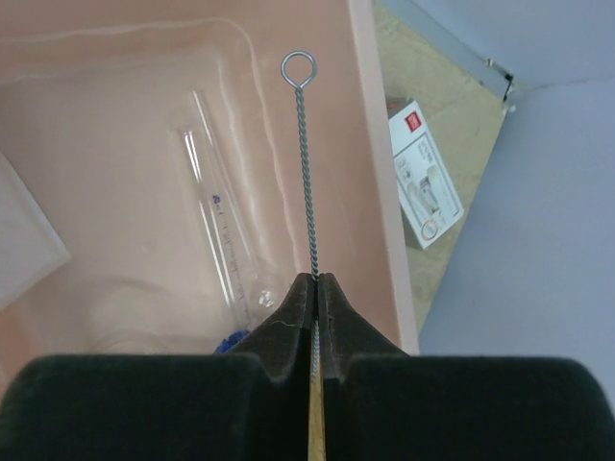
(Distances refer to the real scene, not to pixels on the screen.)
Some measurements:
Distance from the point at (423, 163) to the point at (205, 215)?
Answer:
17.4 cm.
what is distance of the point at (518, 122) to the camera
Answer:
42.2 cm.
Guess how far the point at (423, 163) is from the lens.
Answer:
33.2 cm.
is the point at (428, 369) closer than 2 cm to the camera
True or false?
Answer:
False.
is the camera less than 20 cm away from the point at (520, 289)
True or false?
Answer:
False.
How far back from the lens is the point at (14, 141)?
Answer:
24.3 cm.
What's the camera's distance to the point at (364, 230)?
Answer:
20.3 cm.
